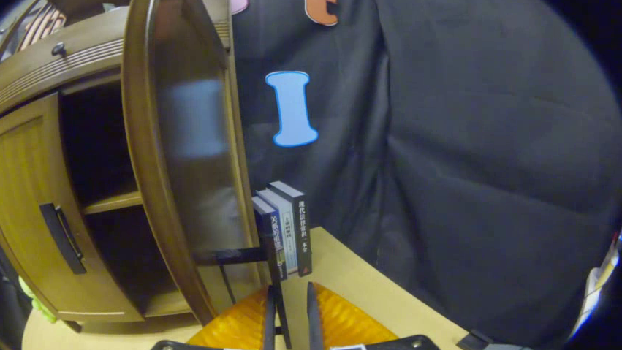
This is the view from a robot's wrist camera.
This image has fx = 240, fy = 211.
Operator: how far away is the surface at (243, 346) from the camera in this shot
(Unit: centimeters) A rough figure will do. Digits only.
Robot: 6
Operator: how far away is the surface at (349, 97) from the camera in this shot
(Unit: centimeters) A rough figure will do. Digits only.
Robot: 86
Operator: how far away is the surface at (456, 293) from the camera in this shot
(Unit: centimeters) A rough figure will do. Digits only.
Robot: 71
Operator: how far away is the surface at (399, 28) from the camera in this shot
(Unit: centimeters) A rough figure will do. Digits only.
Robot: 75
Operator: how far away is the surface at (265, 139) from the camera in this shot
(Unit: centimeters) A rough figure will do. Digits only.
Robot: 78
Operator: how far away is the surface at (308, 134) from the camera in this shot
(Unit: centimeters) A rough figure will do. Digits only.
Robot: 85
